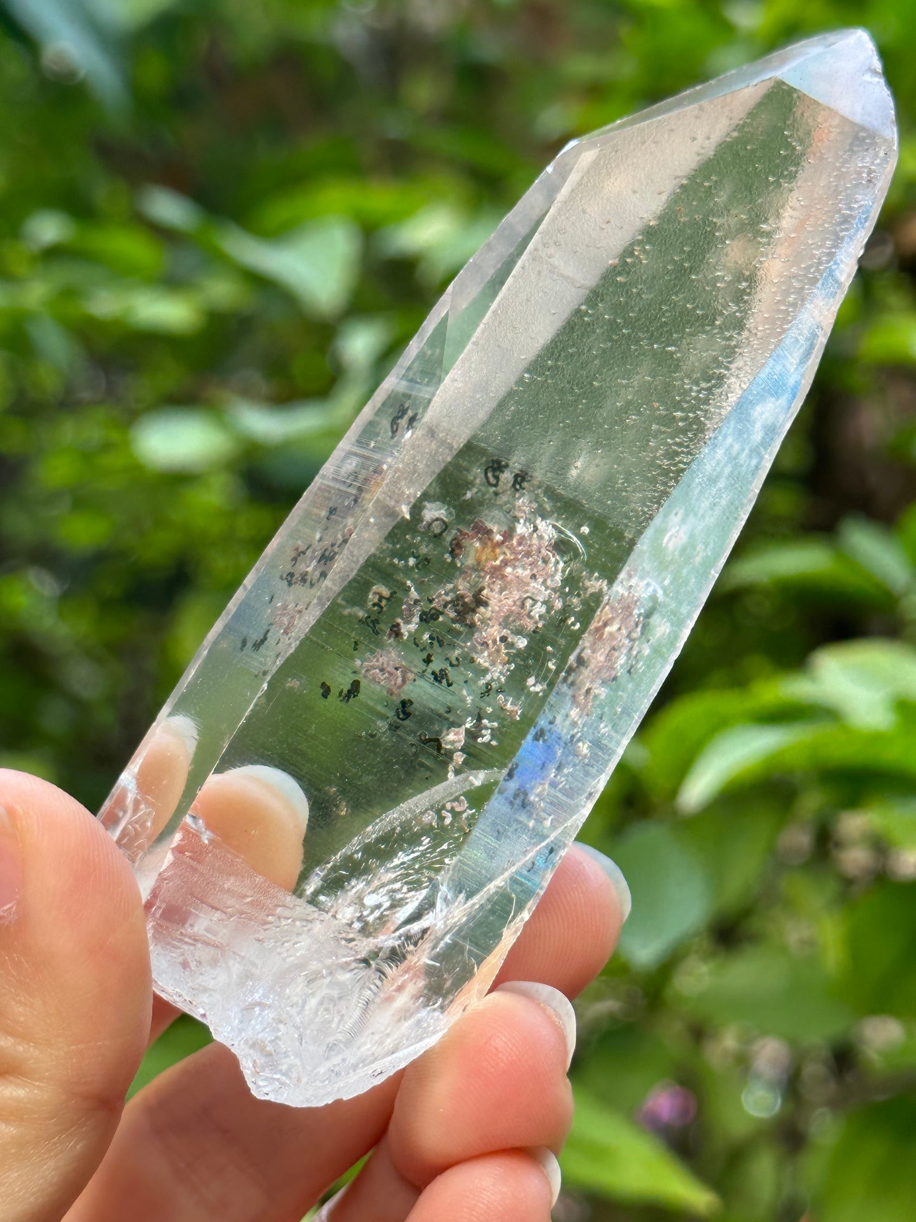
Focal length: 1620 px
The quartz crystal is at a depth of 14 centimeters.
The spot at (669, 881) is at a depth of 17 centimeters.
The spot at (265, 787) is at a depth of 14 centimeters.
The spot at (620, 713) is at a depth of 14 centimeters.
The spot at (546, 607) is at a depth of 14 centimeters.
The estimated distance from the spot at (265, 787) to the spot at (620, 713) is 3 centimeters.
